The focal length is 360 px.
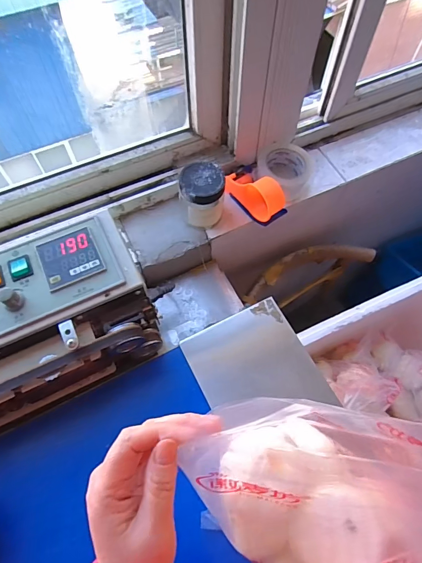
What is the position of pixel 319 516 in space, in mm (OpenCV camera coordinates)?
(93, 201, 309)

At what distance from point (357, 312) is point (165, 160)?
20.50 inches

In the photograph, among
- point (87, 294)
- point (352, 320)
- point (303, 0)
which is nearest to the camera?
point (87, 294)

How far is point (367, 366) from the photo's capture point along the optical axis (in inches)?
32.17

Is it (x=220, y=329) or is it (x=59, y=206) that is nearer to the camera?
(x=220, y=329)

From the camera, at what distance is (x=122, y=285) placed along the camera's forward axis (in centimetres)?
44.4

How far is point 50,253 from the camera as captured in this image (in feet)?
1.480

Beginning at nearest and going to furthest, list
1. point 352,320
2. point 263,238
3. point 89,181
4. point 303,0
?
point 303,0 → point 89,181 → point 352,320 → point 263,238

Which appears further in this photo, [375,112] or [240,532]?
[375,112]

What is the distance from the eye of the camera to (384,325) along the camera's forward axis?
2.940 feet

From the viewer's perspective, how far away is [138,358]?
50.9 cm

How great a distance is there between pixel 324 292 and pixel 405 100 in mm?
587

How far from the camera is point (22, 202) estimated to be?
2.170 ft

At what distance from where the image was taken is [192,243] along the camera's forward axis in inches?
27.86

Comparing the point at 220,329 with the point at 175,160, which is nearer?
the point at 220,329

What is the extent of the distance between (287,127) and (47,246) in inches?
21.30

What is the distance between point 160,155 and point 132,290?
39.0cm

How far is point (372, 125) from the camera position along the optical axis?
873mm

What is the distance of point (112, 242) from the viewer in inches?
18.33

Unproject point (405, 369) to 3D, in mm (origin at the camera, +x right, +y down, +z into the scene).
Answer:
(439, 199, 815)

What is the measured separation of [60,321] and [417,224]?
1.332 m

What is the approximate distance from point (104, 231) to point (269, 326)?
0.272 m

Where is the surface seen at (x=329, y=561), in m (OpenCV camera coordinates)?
(0.100, 0.236, 0.305)
